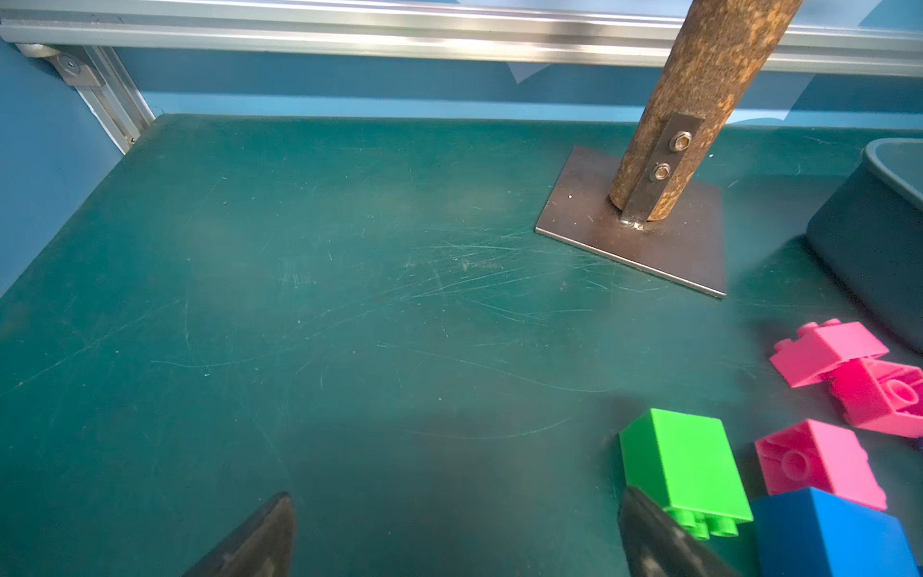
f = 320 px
Will a move to the left bring the gripper farther from the pink brick @ x=815, y=455? Reply YES or NO.
YES
is the small blue brick @ x=822, y=535 farther than 40 cm from the gripper fingertips, measured straight-line? Reply YES or NO.
NO
left or right: which way must the green square brick @ x=678, y=457 be moved to line up with the gripper?
left
